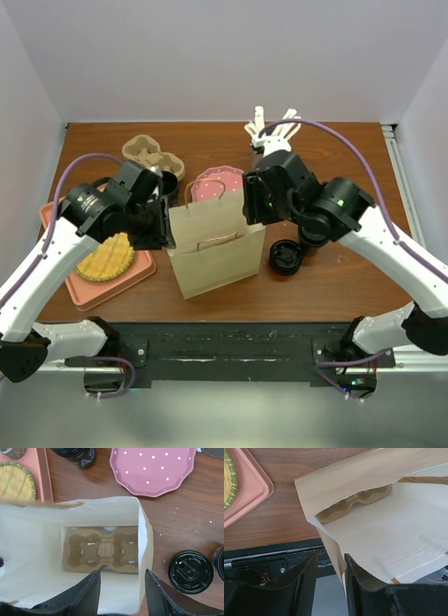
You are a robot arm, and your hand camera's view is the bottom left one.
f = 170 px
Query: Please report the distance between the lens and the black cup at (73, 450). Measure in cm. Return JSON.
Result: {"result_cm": 35.2}
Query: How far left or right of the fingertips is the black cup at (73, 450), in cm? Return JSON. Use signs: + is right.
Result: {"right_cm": -10.1}
